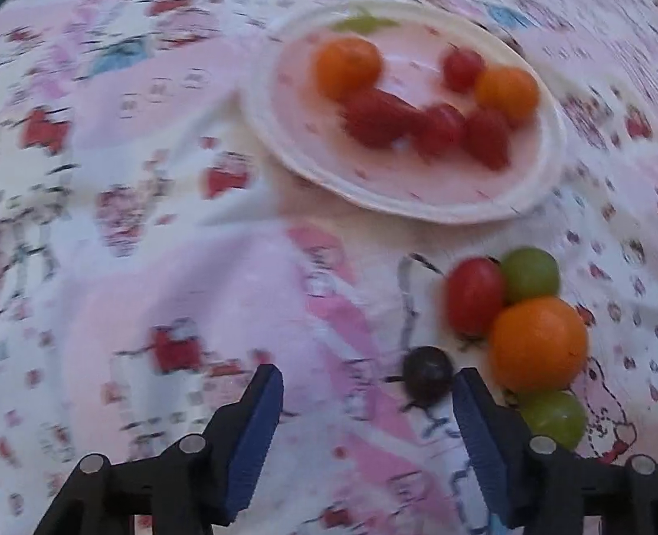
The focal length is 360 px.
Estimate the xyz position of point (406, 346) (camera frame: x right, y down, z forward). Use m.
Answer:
(0.033, 0.035, 0.153)

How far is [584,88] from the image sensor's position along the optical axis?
0.692 feet

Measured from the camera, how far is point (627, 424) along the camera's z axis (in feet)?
0.402

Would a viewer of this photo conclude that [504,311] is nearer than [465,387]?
No

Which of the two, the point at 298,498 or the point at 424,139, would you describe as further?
the point at 424,139

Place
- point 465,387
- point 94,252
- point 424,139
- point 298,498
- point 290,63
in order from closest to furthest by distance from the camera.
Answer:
point 465,387 → point 298,498 → point 94,252 → point 424,139 → point 290,63

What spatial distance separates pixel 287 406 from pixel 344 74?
0.565 ft

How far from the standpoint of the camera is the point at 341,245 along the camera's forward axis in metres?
0.169

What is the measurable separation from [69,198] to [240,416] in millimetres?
168

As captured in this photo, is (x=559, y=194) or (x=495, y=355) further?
(x=559, y=194)

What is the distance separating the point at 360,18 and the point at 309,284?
204 mm

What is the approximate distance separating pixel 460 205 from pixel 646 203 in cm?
14.4

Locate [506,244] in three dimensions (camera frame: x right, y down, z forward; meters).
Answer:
(0.092, -0.013, 0.173)

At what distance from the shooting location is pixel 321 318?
6.03 inches

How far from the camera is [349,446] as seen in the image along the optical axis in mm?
134

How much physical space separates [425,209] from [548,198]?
0.294 feet

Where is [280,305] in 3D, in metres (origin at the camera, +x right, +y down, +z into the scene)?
(-0.021, 0.016, 0.153)

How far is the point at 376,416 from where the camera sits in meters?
0.140

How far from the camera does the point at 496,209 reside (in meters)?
0.157

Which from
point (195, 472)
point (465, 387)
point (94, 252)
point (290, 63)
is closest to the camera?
point (195, 472)

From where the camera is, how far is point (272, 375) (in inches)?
4.21

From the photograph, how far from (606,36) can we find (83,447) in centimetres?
53.1

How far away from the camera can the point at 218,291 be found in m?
0.151
